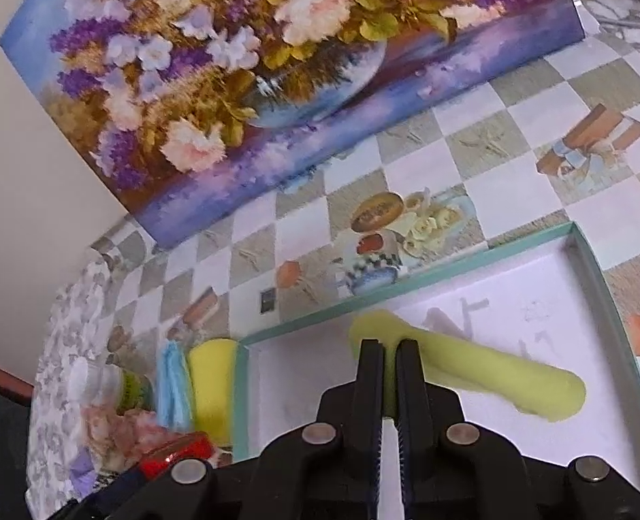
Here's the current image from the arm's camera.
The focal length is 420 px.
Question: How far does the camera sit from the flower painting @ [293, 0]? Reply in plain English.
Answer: Relative to the camera, the flower painting @ [293, 0] sits at a depth of 0.343 metres.

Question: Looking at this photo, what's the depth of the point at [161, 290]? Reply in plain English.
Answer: From where the picture was taken, the point at [161, 290] is about 0.535 metres away.

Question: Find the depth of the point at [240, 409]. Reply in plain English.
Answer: The image puts the point at [240, 409] at a depth of 0.334 metres.

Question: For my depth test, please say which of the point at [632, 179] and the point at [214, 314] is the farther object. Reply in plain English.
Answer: Out of the point at [632, 179] and the point at [214, 314], the one further from the camera is the point at [214, 314].

